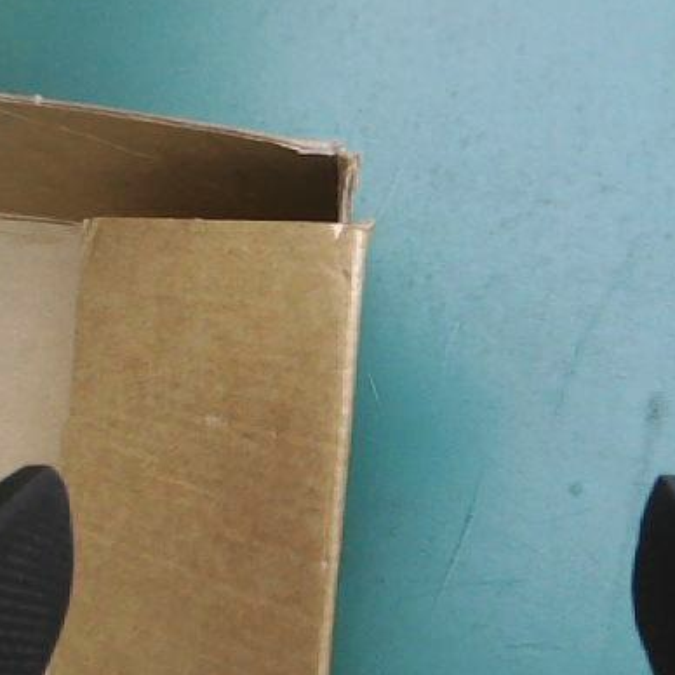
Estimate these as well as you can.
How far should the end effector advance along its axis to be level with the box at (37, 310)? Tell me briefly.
Approx. 17.6 centimetres.

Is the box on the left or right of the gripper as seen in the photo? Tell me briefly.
Left, as far as I can tell.

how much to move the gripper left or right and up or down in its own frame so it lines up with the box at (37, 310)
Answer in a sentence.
It's 10.9 centimetres left and 3.4 centimetres down in the gripper's frame.

